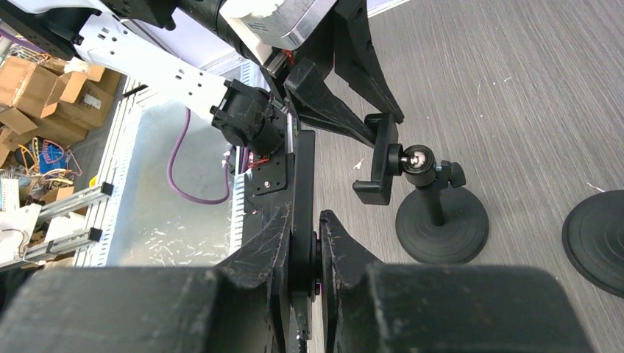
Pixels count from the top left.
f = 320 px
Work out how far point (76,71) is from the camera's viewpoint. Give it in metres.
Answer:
2.546
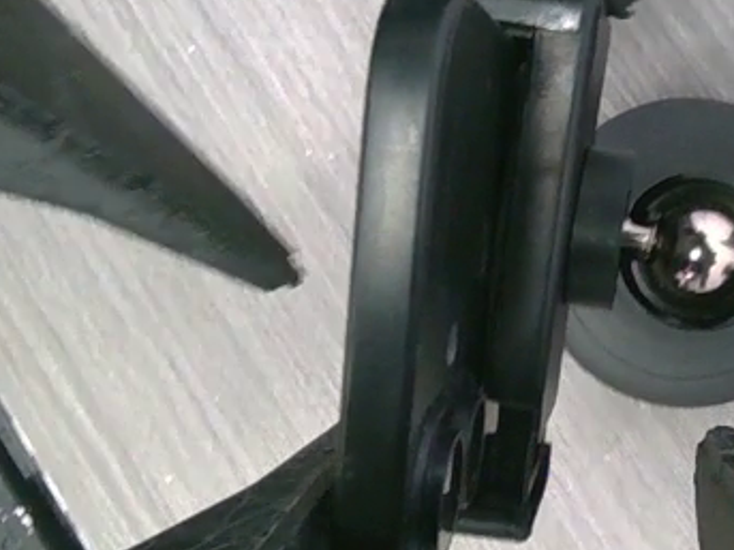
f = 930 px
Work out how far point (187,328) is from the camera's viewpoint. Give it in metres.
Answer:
0.393
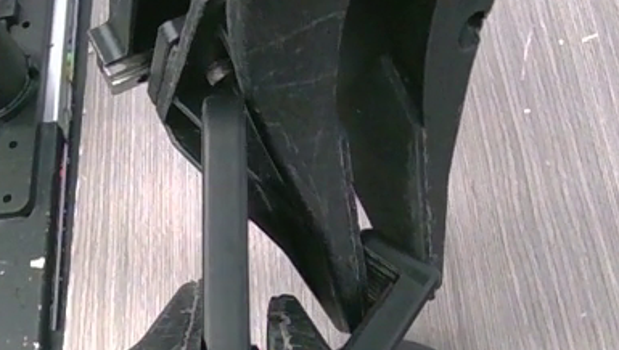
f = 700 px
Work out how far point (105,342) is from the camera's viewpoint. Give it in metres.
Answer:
0.395
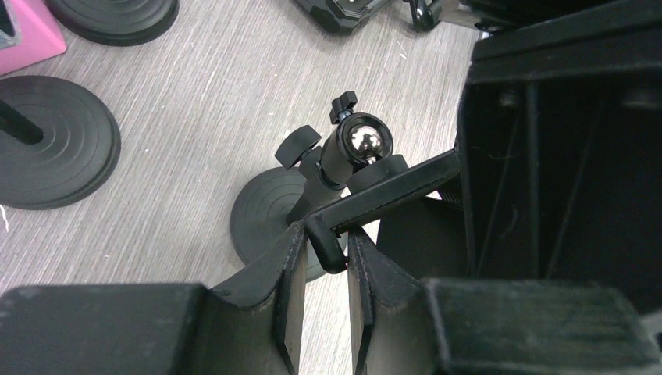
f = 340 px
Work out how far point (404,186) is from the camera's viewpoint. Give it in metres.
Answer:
0.128
